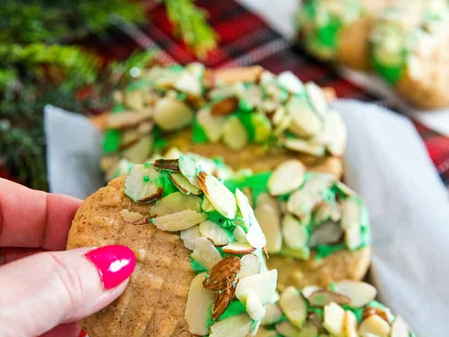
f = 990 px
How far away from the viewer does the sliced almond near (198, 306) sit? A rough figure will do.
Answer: 30cm
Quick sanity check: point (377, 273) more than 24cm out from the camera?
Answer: yep
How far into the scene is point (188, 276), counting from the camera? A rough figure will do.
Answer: 31cm
